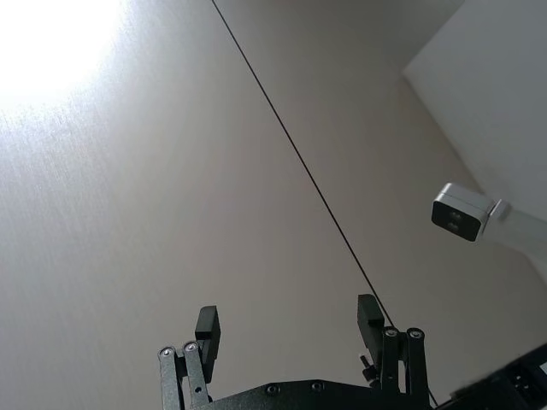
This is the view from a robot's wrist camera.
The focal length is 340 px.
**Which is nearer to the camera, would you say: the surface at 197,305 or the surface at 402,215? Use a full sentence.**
Weighing the surface at 197,305 against the surface at 402,215 for camera distance, the nearer is the surface at 197,305.

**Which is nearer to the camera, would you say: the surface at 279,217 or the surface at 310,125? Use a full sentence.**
Weighing the surface at 279,217 against the surface at 310,125 for camera distance, the nearer is the surface at 279,217.

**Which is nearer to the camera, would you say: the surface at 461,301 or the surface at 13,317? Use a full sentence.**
Weighing the surface at 461,301 against the surface at 13,317 for camera distance, the nearer is the surface at 13,317.

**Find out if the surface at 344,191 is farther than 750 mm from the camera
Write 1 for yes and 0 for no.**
0

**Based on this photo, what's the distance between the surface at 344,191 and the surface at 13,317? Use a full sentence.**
As the crow flies, the surface at 344,191 to the surface at 13,317 is 469 mm.

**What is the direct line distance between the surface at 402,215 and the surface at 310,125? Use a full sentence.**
The distance from the surface at 402,215 to the surface at 310,125 is 231 mm.

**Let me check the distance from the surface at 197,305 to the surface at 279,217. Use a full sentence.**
The straight-line distance between the surface at 197,305 and the surface at 279,217 is 174 mm.

